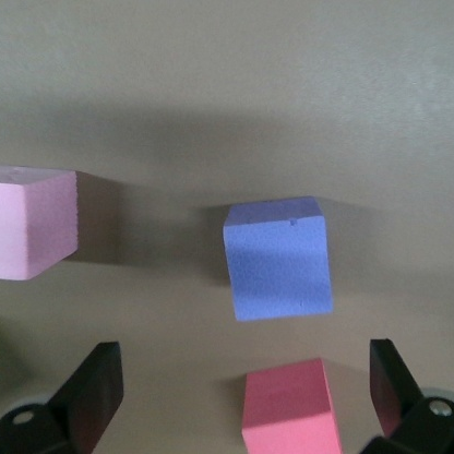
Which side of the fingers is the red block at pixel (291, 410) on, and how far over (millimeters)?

Looks like 23 mm right.

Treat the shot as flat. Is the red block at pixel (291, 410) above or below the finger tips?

In the shot, the red block at pixel (291, 410) is below the finger tips.

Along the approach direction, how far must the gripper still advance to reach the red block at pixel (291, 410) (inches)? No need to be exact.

The red block at pixel (291, 410): 4 in.

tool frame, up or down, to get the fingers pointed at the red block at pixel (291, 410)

Go down.

